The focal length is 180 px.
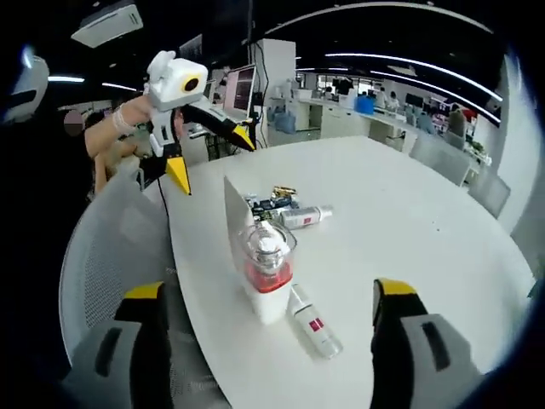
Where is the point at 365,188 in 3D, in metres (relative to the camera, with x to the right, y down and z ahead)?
(0.289, -0.046, 0.491)

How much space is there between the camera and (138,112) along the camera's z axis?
0.193m

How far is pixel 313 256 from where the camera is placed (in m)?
0.309

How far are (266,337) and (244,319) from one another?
0.141ft

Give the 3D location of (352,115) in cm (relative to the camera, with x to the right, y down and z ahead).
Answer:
(122.5, -133.1, 226.5)

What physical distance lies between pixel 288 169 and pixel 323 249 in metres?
0.338

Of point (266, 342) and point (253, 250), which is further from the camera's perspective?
point (266, 342)

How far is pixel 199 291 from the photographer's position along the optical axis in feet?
0.816

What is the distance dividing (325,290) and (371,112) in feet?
9.790

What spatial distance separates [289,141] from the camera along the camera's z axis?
308.0 cm

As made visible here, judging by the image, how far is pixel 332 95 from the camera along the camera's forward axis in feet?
11.941

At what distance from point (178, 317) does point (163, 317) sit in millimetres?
202

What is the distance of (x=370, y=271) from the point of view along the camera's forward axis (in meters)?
0.271

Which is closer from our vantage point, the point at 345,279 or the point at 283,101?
the point at 345,279

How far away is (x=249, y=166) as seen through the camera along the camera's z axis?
1.991 feet

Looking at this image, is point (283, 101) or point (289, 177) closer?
point (289, 177)

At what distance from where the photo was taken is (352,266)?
0.284m

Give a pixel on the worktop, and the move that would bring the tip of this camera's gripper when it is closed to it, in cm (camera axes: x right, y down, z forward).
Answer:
(409,222), offset (34.7, -0.6, 23.4)
